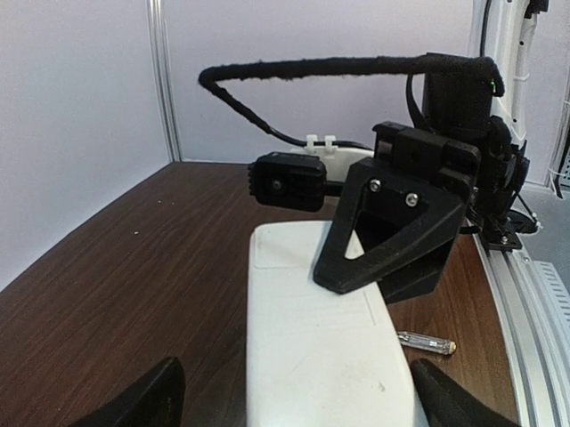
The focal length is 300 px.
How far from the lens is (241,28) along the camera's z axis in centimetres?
59.3

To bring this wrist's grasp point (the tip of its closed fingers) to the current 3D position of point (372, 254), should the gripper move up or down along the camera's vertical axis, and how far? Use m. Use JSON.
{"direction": "up", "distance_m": 0.040}

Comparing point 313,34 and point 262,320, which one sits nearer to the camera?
point 262,320

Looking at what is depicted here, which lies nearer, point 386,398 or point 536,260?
point 386,398

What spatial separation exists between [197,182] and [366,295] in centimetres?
58.7

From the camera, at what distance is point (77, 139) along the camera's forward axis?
0.50 m

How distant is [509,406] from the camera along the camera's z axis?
0.608 feet

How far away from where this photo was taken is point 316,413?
71mm

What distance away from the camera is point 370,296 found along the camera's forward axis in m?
0.11

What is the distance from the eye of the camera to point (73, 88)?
0.46 meters

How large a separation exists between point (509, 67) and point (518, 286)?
0.872 ft

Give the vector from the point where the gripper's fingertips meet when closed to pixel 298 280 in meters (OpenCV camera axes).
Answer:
(0.001, -0.030, 0.022)

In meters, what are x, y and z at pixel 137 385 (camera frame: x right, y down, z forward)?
(-0.045, 0.047, 0.070)

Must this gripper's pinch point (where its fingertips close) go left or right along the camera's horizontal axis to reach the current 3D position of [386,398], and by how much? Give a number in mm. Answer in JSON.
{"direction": "right", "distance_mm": 26}

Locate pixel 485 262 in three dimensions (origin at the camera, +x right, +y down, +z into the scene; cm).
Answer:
(26.8, 5.7, 35.5)

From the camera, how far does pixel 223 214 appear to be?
0.50 meters

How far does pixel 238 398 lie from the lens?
226 mm

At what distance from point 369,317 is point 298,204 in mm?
119

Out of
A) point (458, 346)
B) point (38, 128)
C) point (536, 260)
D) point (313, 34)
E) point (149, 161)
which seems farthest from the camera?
point (149, 161)

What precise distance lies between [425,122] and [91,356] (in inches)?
15.33

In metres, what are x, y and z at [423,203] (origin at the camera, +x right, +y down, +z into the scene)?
(0.061, -0.009, 0.132)

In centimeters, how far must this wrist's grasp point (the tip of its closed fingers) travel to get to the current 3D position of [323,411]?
2.3

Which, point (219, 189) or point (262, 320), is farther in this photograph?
point (219, 189)

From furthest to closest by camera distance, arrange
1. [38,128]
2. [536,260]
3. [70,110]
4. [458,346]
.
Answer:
[70,110], [38,128], [536,260], [458,346]

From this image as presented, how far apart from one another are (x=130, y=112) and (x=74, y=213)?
28.4 cm

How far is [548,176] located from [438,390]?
76.5 centimetres

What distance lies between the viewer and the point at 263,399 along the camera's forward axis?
2.96 inches
